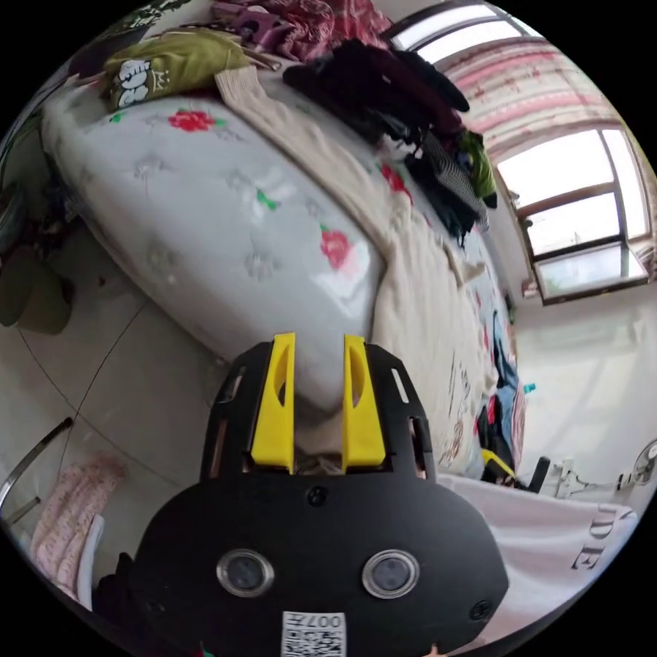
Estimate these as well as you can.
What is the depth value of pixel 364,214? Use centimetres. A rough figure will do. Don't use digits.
fifty-one centimetres
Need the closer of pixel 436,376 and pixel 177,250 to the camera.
pixel 177,250
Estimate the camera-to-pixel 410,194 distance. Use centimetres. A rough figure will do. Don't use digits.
seventy-seven centimetres
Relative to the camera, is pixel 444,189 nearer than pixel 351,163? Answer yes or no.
no
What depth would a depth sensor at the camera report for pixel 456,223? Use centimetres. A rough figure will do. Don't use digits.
ninety-eight centimetres
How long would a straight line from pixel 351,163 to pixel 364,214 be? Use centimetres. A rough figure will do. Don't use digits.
twenty-three centimetres
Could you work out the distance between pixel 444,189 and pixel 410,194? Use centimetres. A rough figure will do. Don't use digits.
thirty-three centimetres
